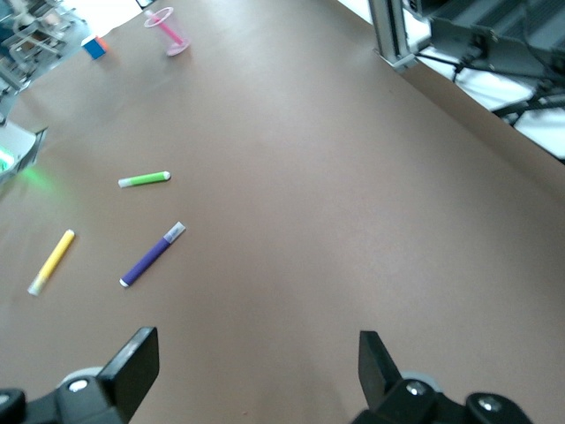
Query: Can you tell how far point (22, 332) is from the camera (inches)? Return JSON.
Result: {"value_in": 22.9}
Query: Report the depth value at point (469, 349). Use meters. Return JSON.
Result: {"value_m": 0.315}
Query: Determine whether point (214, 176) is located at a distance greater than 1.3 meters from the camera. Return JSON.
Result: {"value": false}
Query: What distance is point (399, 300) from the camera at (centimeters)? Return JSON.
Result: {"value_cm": 36.4}
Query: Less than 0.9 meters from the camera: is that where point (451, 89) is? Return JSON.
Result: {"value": true}
